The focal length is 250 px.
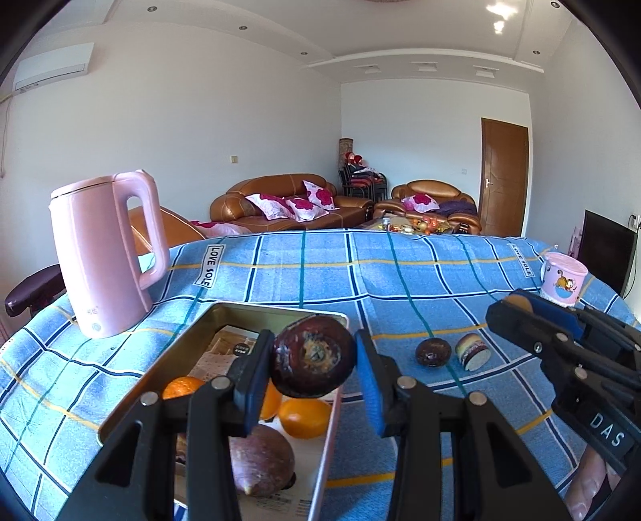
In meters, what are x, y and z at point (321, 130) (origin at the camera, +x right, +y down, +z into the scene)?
(0.123, -2.401, 3.592)

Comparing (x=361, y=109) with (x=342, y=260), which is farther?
(x=361, y=109)

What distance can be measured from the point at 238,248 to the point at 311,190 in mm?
2812

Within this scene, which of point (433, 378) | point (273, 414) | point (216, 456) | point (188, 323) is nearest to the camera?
point (216, 456)

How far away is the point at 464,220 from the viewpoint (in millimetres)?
2711

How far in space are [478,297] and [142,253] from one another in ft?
3.798

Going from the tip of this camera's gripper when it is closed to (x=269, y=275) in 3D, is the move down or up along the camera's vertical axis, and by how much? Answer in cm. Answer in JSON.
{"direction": "up", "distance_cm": 3.2}

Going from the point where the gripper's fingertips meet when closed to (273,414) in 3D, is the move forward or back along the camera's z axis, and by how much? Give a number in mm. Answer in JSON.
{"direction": "forward", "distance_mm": 34}

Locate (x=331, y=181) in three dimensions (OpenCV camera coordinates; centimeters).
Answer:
(31.8, -162.0, 407.4)

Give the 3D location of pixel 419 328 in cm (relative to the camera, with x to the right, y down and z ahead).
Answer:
(12.7, 6.5, 27.0)

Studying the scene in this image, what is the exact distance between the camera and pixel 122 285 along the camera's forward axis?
0.858ft

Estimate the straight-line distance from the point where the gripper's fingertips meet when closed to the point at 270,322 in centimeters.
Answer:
13.4

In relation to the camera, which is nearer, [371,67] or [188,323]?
[188,323]

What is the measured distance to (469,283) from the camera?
14.11 inches

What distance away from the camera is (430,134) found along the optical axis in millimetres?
3294

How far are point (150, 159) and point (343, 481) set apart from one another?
244.4 cm

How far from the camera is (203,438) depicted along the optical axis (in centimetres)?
5.1

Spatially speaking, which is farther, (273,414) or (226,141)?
(226,141)

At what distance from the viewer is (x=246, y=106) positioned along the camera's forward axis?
234.4cm

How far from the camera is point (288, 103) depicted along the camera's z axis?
112.70 inches

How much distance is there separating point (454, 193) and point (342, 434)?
12.781 feet

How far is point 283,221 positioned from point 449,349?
2052mm

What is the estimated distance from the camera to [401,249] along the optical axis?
1.334ft

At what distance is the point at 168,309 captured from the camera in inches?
12.16

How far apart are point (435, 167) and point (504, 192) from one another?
129.6cm

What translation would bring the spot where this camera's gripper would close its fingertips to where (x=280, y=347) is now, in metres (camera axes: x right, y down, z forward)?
(-0.014, -0.003, -0.028)

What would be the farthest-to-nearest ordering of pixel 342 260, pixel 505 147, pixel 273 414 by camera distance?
pixel 505 147
pixel 342 260
pixel 273 414
